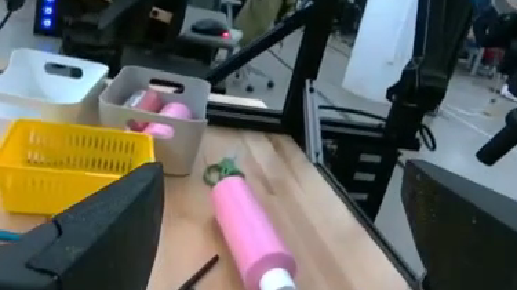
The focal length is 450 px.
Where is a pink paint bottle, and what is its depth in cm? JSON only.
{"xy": [262, 256], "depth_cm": 37.3}
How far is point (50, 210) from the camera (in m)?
0.427
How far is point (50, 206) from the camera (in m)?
0.424
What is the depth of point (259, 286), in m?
0.378
